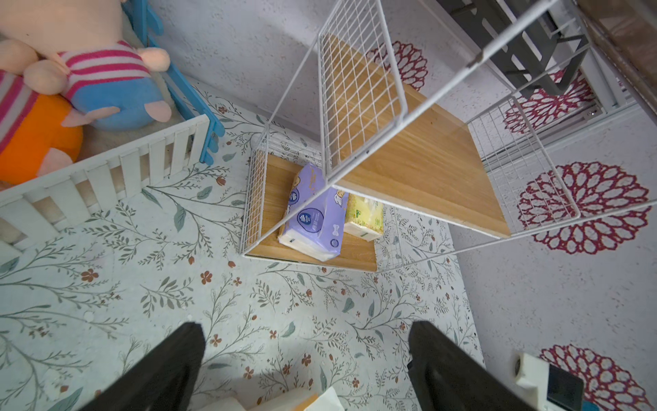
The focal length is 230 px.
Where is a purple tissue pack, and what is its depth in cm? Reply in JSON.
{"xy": [313, 230], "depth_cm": 36.8}
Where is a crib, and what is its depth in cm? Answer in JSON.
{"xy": [53, 201], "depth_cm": 22.3}
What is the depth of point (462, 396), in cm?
6.4
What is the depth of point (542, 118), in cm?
59.6
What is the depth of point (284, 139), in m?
0.510
